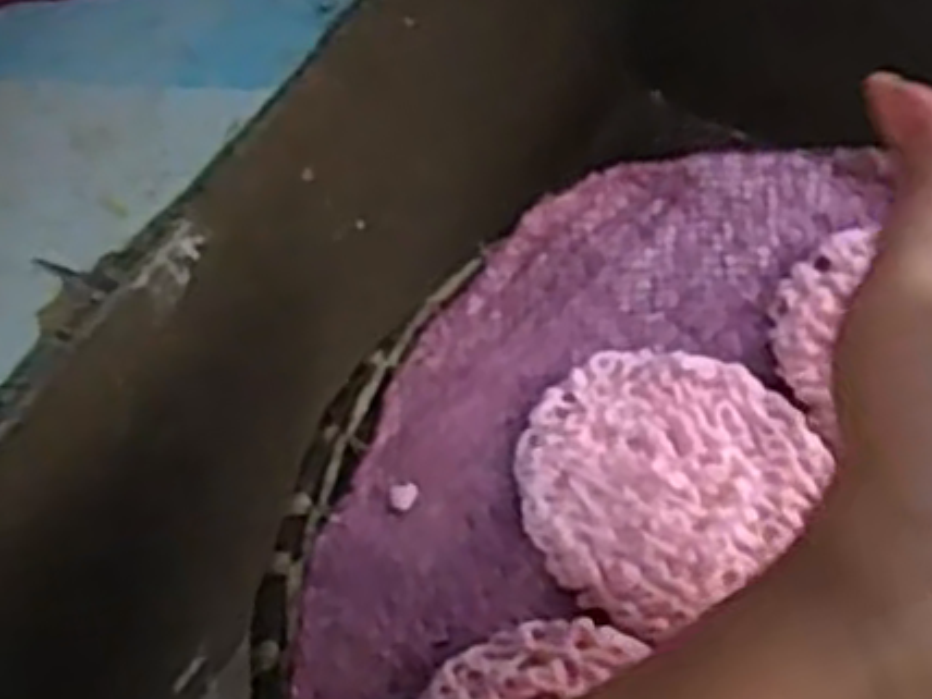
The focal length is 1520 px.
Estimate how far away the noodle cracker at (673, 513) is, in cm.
37.5
